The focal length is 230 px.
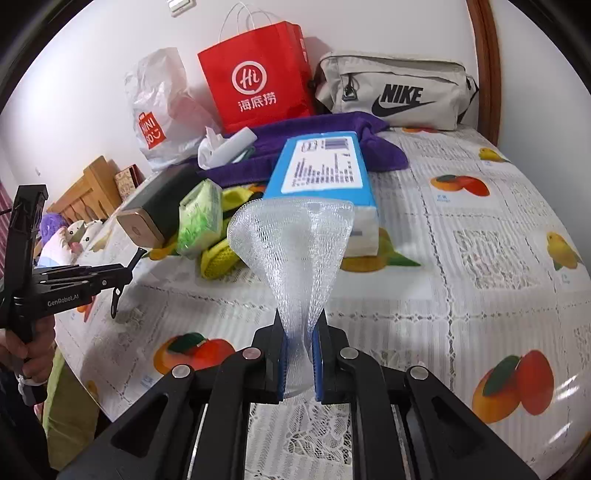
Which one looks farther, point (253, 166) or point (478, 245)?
point (253, 166)

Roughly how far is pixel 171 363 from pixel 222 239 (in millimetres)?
123

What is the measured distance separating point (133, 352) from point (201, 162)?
34.9 centimetres

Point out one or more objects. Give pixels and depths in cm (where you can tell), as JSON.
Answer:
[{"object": "blue tissue box", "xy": [321, 166], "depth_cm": 19.0}, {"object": "fruit-print tablecloth", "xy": [462, 281], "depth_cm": 14.6}, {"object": "clear foam net sleeve", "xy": [292, 244]}]

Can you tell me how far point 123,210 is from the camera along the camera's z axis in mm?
246

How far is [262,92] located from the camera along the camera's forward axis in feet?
1.357

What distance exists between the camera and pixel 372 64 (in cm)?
32.9

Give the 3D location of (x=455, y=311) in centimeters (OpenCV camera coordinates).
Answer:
(11.1, 4.3, 13.2)

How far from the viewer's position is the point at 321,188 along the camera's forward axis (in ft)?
0.549

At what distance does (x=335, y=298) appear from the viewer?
0.163m

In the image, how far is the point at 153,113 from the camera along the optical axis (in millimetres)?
387

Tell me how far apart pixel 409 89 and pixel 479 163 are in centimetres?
20.7

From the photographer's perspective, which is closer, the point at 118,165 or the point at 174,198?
the point at 174,198

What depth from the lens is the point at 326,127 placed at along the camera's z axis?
1.364 ft

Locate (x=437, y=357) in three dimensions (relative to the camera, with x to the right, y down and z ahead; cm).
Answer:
(8.8, 6.9, 11.5)

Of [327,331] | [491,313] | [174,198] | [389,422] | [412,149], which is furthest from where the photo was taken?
[412,149]

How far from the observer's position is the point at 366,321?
5.74 inches

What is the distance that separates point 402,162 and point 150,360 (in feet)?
1.212
